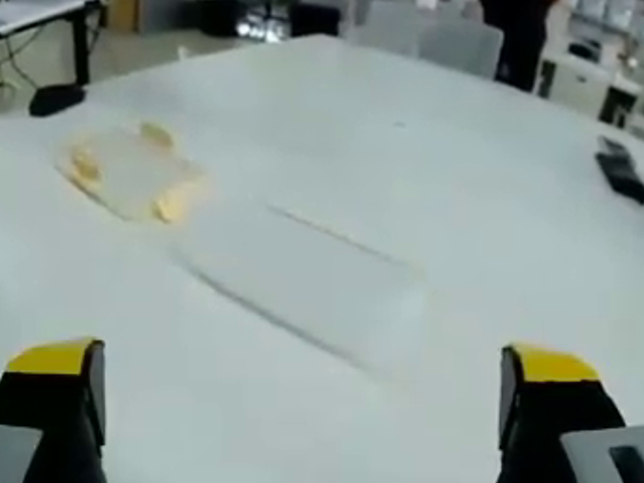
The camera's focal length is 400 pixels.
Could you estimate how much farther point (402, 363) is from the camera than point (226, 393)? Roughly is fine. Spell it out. thirty-four millimetres
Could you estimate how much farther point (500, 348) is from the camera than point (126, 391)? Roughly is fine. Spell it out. sixty-six millimetres
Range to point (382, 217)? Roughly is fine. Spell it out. three hundred eighty-one millimetres
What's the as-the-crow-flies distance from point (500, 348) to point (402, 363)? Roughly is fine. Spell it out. eighty millimetres
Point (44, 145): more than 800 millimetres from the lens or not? no
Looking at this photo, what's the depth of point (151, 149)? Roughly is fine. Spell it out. four hundred sixteen millimetres
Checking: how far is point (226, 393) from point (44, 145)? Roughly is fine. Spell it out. three hundred ninety-four millimetres
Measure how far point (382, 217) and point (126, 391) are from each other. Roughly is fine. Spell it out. two hundred seventy-one millimetres
